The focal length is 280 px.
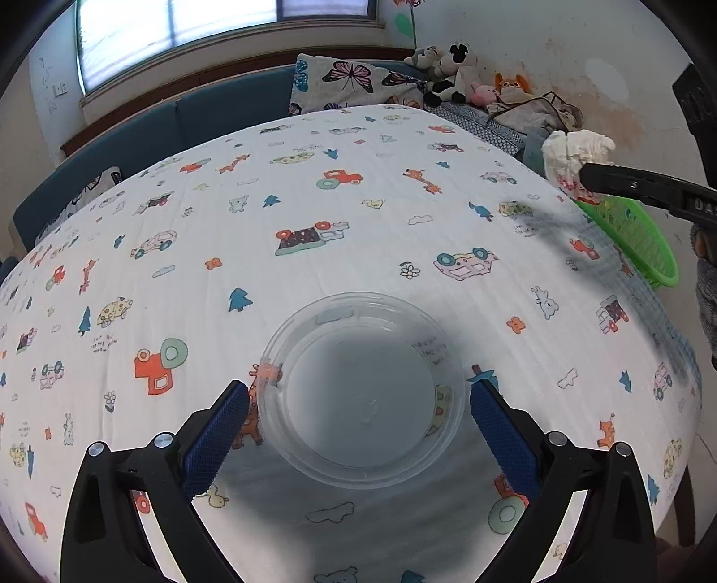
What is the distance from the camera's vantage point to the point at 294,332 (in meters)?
0.150

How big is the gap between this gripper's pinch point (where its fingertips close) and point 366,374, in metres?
0.007

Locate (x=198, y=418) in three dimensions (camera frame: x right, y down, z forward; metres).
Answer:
(-0.054, 0.039, 0.077)

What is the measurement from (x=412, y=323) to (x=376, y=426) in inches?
2.42

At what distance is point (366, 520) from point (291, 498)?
0.035m

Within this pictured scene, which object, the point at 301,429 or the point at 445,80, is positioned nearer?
the point at 301,429

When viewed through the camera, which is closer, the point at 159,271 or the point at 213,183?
the point at 159,271

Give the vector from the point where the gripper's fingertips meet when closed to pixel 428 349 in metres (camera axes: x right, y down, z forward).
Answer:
(0.038, -0.011, 0.014)

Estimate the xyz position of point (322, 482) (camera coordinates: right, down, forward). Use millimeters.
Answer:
(-16, 79, 105)

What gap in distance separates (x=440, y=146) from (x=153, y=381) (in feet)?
1.281

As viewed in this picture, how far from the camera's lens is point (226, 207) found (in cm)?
22.2

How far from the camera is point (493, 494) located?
0.098 meters

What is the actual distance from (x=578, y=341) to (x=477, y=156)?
272 millimetres

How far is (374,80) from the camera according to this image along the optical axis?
2.816 ft

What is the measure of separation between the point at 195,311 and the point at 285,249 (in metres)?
0.076

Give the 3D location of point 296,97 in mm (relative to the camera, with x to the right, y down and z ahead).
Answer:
(-239, -813, 838)

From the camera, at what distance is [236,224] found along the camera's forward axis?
0.678ft

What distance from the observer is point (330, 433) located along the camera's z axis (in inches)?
4.67

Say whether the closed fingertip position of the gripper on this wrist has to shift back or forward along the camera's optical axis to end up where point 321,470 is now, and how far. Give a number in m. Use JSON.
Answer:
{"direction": "back", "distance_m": 0.022}

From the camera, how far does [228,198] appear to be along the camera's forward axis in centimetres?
23.1

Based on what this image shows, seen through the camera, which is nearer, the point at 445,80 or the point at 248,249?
the point at 248,249

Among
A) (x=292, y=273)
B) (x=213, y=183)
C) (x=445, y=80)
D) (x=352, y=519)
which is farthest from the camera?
(x=445, y=80)

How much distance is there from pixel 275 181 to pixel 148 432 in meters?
0.239

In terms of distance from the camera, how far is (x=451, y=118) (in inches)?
38.15

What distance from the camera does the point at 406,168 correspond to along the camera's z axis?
0.264 metres

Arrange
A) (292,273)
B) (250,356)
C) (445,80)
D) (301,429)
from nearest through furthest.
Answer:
1. (301,429)
2. (250,356)
3. (292,273)
4. (445,80)

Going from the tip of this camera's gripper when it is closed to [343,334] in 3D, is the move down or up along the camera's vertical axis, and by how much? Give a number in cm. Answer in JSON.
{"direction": "up", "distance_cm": 1.9}
